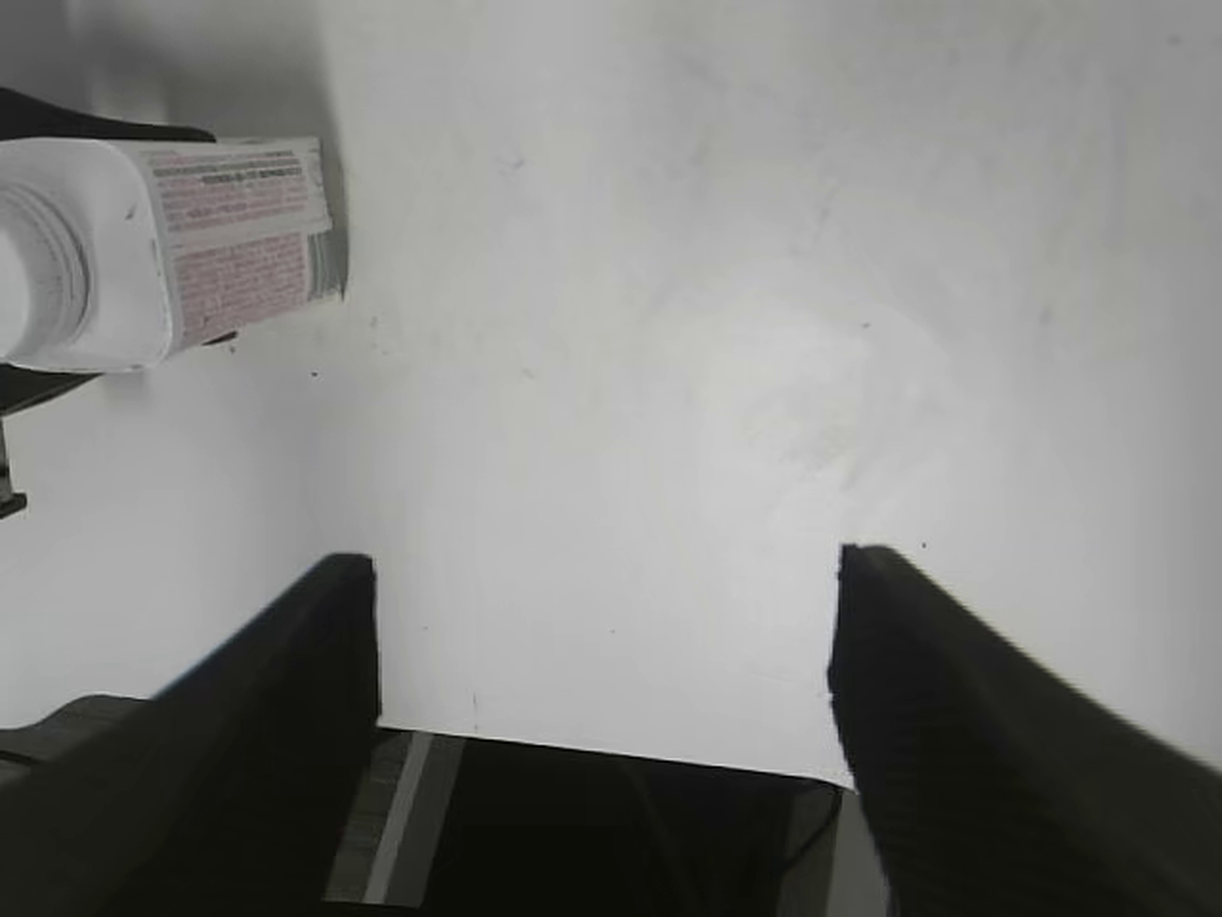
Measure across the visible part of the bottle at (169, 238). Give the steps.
True span ≈ 5.3 cm
Opposite edges: (169, 142), (169, 358)
Apparent span = 358 − 142 = 216 px
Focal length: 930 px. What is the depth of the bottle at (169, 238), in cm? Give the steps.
Depth = focal length × true span ÷ apparent span = 930 × 5.3 ÷ 216 = 22.8 cm
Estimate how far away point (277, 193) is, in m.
0.265
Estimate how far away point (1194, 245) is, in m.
0.251
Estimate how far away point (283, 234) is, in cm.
26.7
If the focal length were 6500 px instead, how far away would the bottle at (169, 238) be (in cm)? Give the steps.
Depth = focal length × true span ÷ apparent span = 6500 × 5.3 ÷ 216 = 159.5 cm
